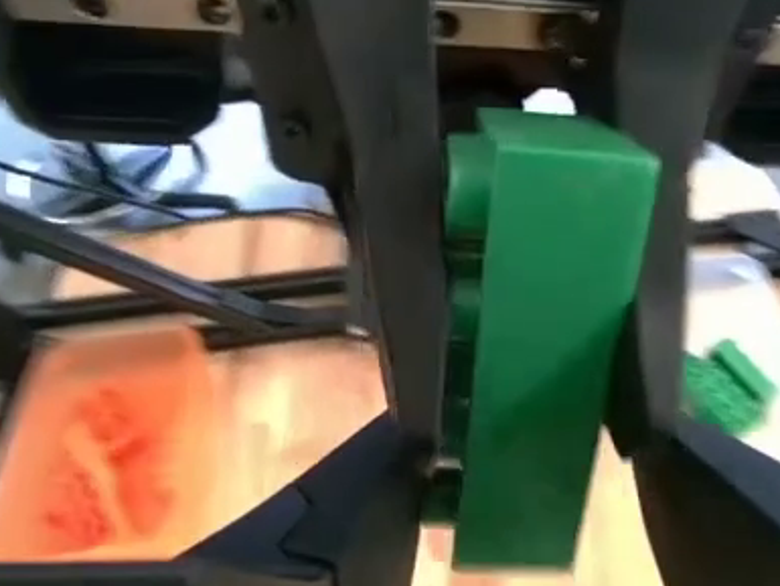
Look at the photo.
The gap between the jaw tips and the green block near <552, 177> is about 45 mm.
